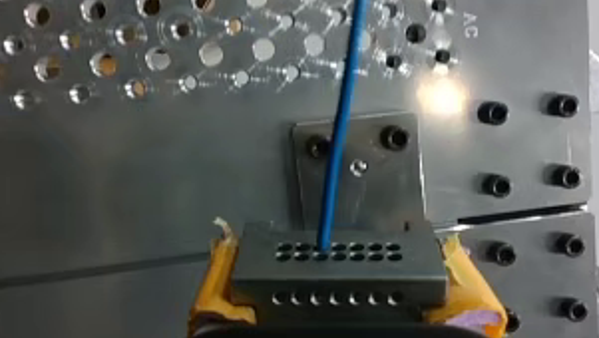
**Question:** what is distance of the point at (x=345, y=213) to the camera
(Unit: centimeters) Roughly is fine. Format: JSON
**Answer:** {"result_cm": 24}

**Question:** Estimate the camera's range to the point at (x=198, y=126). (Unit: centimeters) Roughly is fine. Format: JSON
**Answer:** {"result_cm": 23}

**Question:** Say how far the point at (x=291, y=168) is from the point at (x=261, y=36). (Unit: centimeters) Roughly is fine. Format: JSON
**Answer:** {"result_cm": 5}

